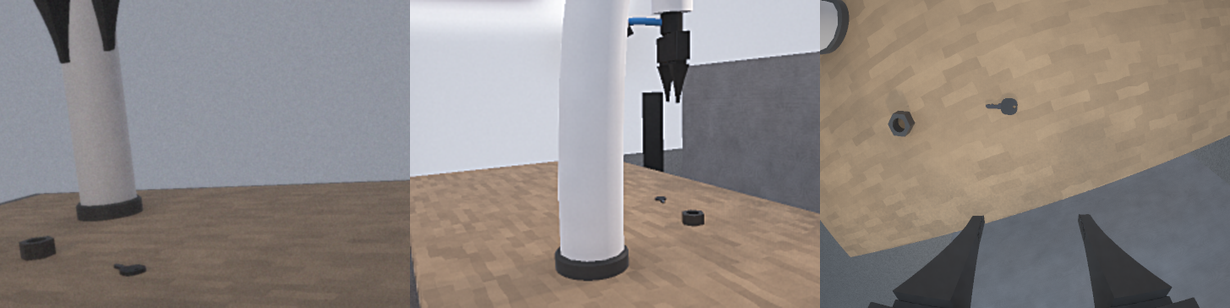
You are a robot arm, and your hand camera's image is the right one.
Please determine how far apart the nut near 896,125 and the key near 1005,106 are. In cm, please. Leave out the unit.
16.0

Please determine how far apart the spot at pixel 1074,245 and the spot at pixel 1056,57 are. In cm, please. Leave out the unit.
59.2

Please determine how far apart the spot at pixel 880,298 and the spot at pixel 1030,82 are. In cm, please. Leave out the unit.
237.2

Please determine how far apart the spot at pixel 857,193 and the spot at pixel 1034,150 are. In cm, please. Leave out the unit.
33.6

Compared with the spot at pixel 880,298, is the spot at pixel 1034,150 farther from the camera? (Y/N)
N

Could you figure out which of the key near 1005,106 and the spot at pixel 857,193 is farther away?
spot at pixel 857,193

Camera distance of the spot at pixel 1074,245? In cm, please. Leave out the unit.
69.0

